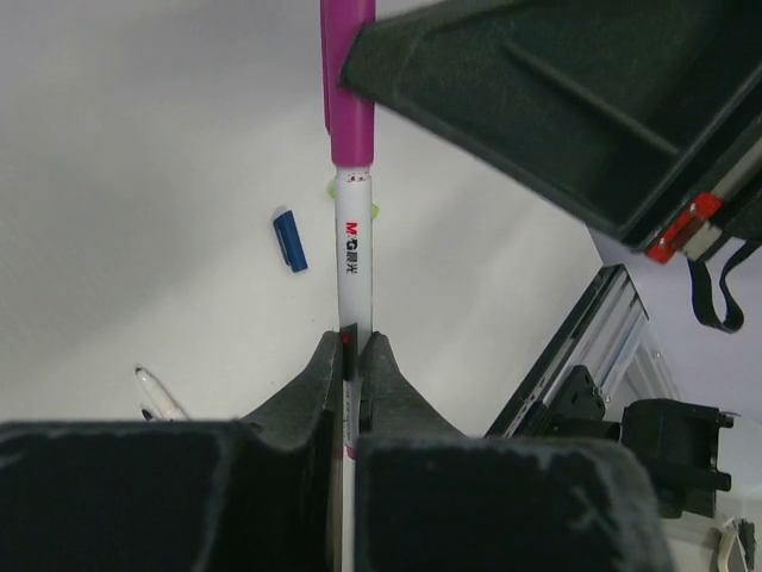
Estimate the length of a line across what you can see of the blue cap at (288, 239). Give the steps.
True size ~ 3.9 cm
Edge pixels: (281, 215), (299, 271)
Size in the image = sqrt((299 - 281)**2 + (271 - 215)**2) = 59 px
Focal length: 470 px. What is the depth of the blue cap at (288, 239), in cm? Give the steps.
Distance = focal length * true size / size in the image = 470 * 3.9 / 59 = 31.1 cm
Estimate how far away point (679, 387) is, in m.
0.70
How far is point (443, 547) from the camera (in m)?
0.03
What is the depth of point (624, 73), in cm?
10.4
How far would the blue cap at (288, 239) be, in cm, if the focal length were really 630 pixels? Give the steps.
Distance = focal length * true size / size in the image = 630 * 3.9 / 59 = 41.6 cm
